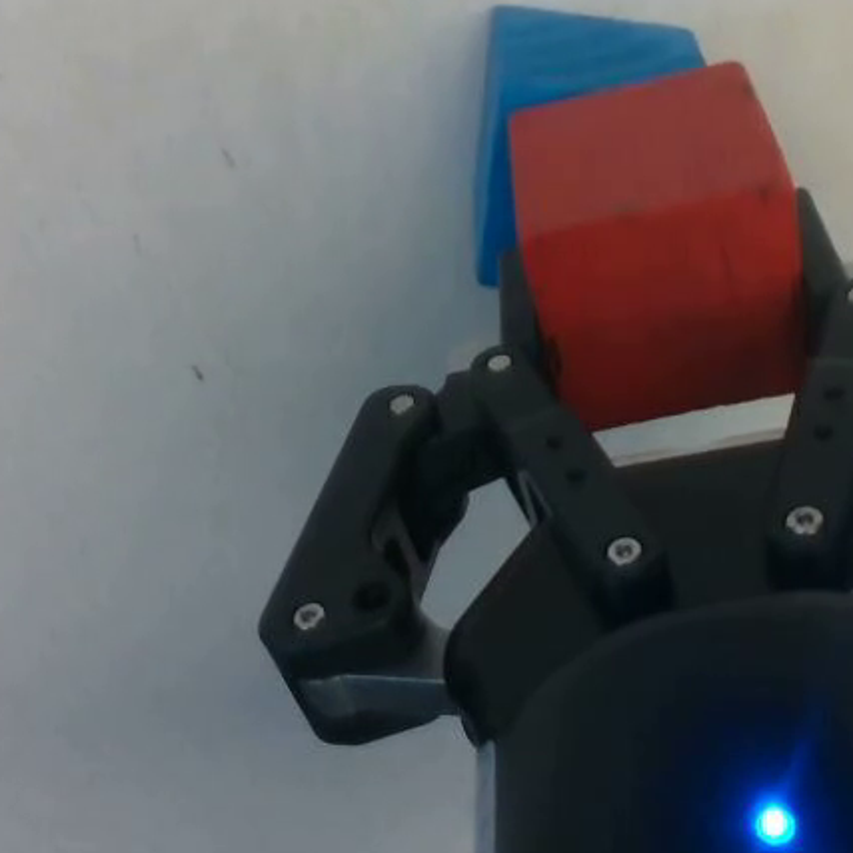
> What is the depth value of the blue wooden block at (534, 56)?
271 mm
